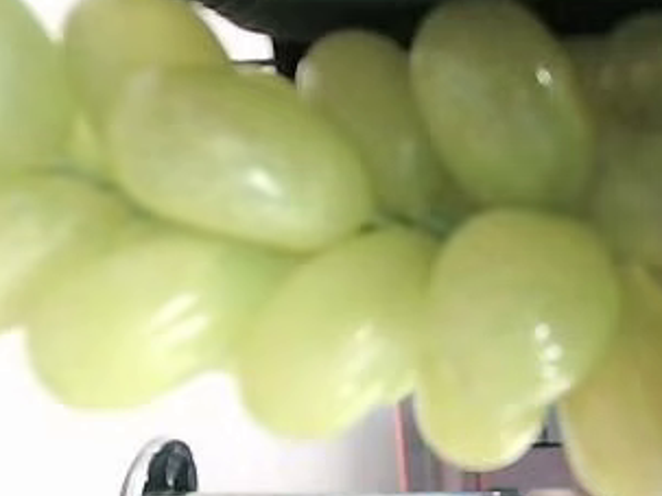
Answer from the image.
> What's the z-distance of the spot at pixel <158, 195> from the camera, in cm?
The spot at pixel <158, 195> sits about 8.3 cm away.
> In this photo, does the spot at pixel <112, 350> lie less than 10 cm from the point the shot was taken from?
yep
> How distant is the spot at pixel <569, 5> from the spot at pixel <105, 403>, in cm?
roughly 6.8 cm
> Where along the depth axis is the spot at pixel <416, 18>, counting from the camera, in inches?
About 2.9 in.
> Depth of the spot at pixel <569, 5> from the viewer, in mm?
Looks like 66 mm.
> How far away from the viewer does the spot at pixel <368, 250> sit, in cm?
8.4 cm, roughly.
